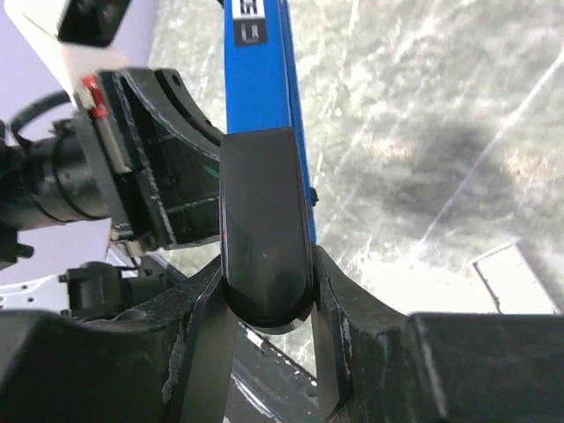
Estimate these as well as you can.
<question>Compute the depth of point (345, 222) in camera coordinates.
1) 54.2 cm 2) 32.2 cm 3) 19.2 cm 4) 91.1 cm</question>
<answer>2</answer>
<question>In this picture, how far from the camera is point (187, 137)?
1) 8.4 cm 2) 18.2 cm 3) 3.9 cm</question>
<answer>2</answer>
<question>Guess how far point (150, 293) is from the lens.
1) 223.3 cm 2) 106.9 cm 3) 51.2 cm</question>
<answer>3</answer>
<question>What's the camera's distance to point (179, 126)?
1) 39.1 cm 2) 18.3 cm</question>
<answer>2</answer>
